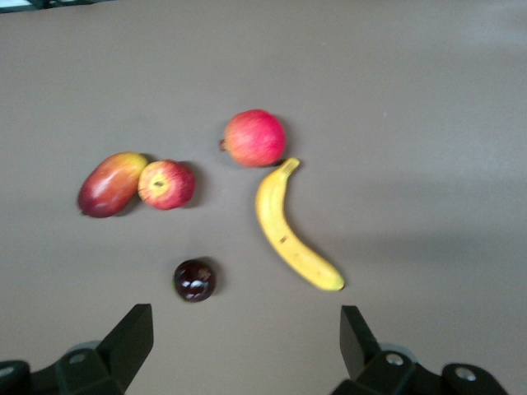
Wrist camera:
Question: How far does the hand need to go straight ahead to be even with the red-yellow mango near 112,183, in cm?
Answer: about 27.9 cm

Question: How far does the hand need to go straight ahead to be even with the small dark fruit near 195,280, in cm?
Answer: about 26.4 cm

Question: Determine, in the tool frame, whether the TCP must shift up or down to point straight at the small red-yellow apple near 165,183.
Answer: up

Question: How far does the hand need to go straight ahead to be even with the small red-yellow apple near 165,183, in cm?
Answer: about 25.7 cm

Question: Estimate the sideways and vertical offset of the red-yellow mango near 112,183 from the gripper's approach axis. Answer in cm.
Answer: left by 20.2 cm and up by 6.2 cm

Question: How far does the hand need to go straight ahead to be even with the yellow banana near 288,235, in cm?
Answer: about 26.3 cm

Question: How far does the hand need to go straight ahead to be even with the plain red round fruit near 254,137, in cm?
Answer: about 23.5 cm

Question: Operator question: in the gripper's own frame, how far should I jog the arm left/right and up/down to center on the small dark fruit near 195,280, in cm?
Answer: left by 8.6 cm and down by 6.9 cm

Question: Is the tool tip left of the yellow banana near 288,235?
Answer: yes

